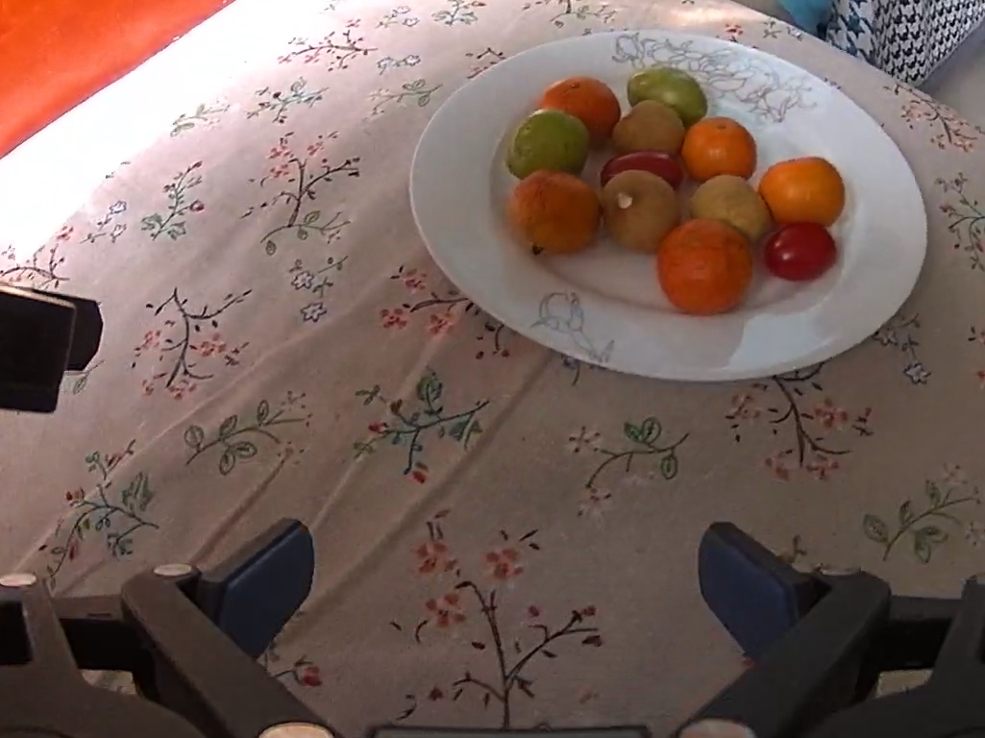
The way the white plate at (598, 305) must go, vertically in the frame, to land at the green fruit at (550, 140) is up.
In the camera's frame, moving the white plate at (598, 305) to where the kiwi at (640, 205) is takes 0.015 m to the right, 0.034 m up and 0.000 m back.
